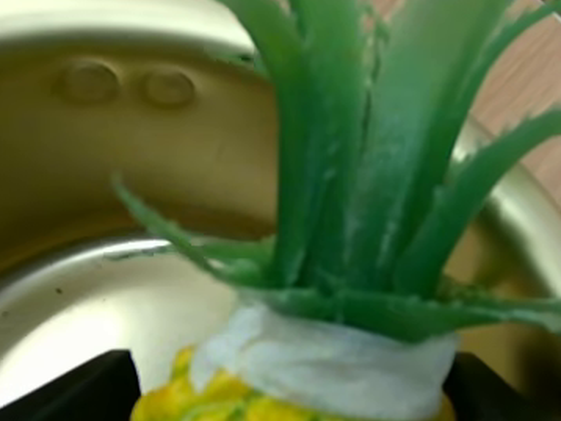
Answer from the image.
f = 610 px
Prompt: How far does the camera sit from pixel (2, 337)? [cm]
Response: 14.4

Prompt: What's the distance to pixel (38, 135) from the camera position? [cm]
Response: 12.9

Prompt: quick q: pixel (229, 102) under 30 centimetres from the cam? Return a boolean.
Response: true

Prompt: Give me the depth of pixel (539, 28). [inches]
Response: 8.1

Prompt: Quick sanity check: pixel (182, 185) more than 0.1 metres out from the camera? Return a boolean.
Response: true

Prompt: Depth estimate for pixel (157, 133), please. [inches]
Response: 5.4

